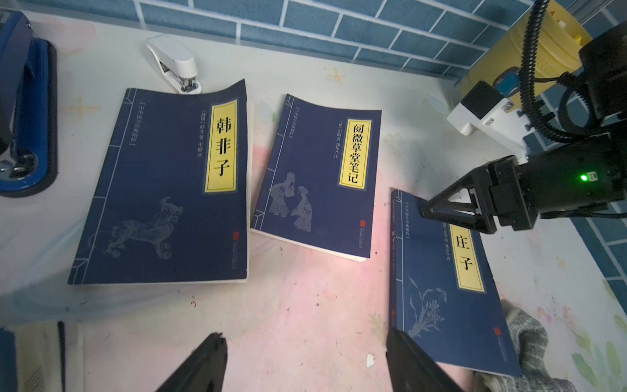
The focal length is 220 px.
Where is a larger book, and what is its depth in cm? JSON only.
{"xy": [166, 229], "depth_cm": 18.9}
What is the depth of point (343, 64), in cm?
36.2
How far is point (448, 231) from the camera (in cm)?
29.3
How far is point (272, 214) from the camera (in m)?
0.225
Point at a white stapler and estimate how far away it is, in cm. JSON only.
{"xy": [170, 57], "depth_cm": 21.4}
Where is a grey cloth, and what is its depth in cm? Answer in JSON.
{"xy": [527, 332], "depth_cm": 27.8}
